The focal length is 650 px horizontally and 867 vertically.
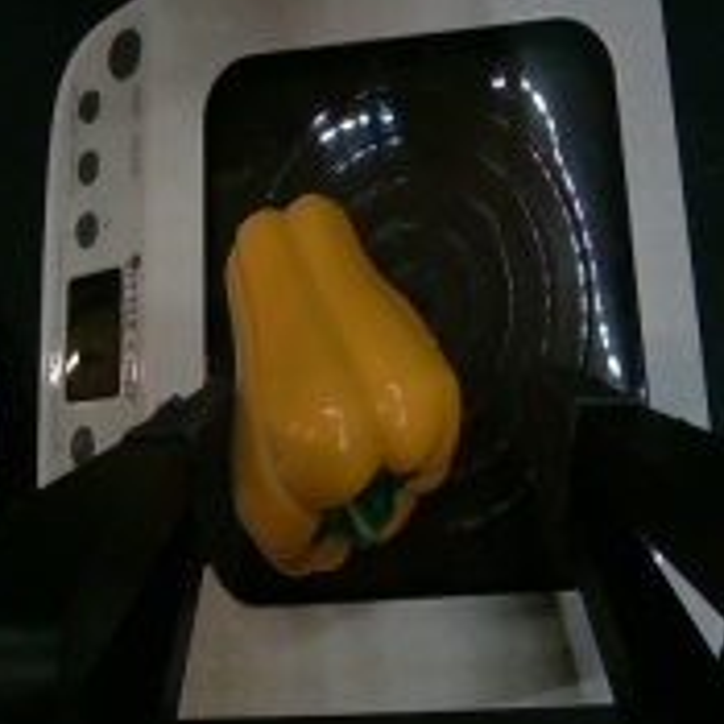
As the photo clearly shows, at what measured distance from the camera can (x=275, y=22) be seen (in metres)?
0.184

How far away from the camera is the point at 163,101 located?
0.185m

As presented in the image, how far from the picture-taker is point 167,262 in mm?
180

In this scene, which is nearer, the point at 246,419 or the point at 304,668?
the point at 246,419

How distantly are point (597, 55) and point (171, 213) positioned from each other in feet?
0.405

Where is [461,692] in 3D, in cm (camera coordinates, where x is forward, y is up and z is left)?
(16.1, -6.0, -2.4)

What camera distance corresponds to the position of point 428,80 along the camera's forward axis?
0.593 feet

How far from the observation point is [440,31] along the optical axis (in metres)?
0.180

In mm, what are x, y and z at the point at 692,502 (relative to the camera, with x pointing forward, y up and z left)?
(87, -14, -44)

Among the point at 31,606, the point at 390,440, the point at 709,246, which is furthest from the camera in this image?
the point at 709,246

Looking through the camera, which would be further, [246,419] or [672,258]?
[672,258]

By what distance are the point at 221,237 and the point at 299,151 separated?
29 millimetres

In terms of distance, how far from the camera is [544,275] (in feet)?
0.570

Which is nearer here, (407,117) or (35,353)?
(407,117)

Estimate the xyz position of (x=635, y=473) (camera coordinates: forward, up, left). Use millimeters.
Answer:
(101, -13, -42)

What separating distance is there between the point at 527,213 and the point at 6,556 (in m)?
0.139

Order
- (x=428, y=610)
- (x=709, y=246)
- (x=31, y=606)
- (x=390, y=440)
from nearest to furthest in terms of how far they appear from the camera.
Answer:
(x=31, y=606) < (x=390, y=440) < (x=428, y=610) < (x=709, y=246)

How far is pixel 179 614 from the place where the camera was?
0.114 m

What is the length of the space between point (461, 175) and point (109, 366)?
0.106 metres

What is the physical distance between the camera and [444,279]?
0.176 m

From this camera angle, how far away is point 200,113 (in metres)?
0.183

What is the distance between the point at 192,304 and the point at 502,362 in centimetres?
8.5
